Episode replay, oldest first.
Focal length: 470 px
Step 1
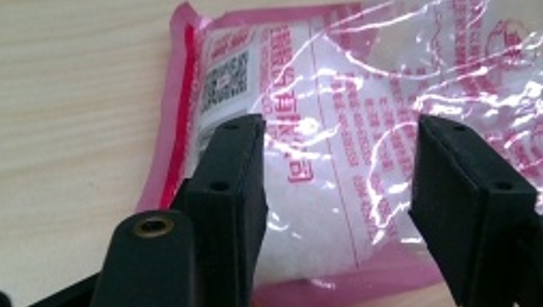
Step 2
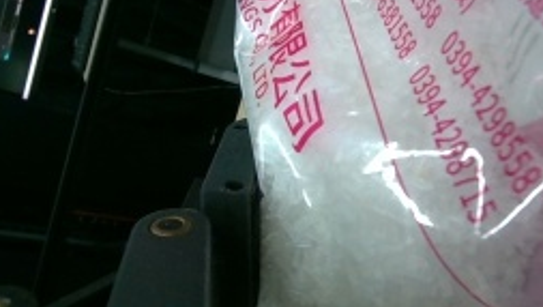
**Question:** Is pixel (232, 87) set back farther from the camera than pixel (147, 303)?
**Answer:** yes

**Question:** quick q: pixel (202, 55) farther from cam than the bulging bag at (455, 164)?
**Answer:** yes

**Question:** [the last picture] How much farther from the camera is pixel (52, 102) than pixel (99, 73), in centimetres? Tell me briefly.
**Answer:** By about 46.6 cm.

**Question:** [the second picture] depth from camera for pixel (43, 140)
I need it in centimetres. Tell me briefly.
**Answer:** Pixel (43, 140) sits about 166.9 cm away.

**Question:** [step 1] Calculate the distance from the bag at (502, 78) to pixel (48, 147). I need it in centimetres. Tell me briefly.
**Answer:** It comes to 17.6 cm.

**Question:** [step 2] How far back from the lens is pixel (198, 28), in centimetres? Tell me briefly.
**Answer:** Its depth is about 173.5 cm.

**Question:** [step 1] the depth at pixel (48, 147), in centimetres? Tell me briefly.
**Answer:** I'd estimate 19.4 cm.

